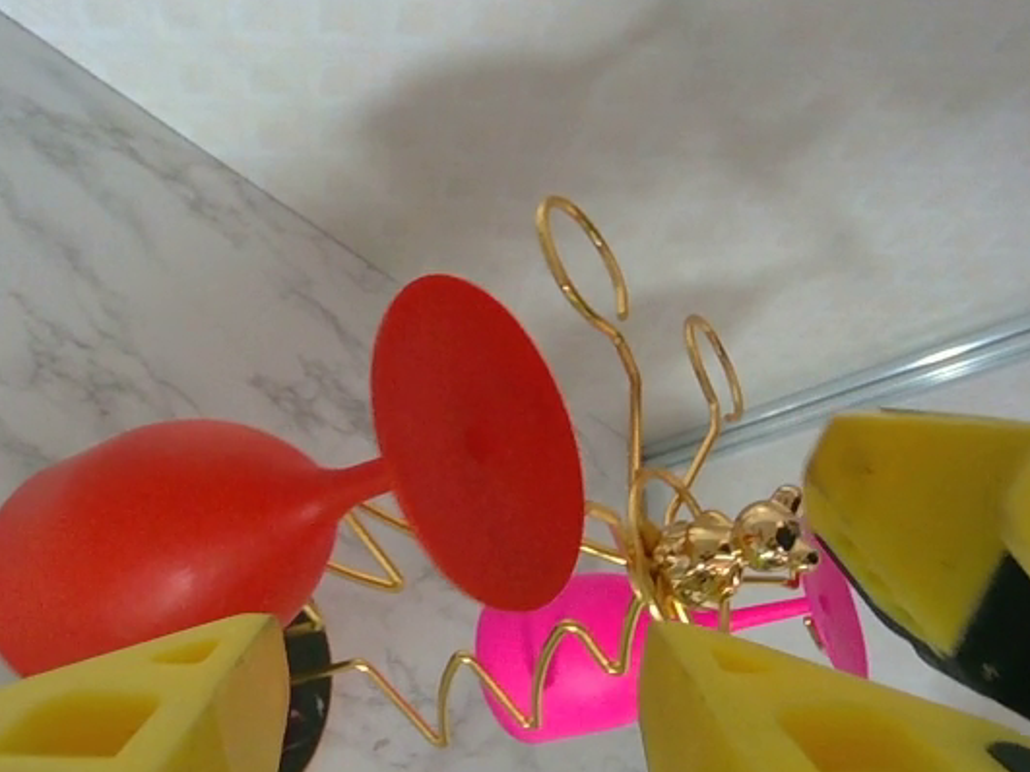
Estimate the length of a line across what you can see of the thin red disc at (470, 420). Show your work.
Physical size ≈ 7.4 cm
Edge pixels: (423, 277), (532, 607)
Size in pixels = √((532 − 423)² + (607 − 277)²) = 348 px
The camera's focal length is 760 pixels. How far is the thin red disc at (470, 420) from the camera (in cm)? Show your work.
Depth = focal length × physical size ÷ size in pixels = 760 × 7.4 ÷ 348 = 16.2 cm
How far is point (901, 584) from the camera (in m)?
0.17
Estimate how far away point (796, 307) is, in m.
0.73
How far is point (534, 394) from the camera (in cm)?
18.9
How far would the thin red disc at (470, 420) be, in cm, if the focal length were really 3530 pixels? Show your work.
Depth = focal length × physical size ÷ size in pixels = 3530 × 7.4 ÷ 348 = 75.1 cm
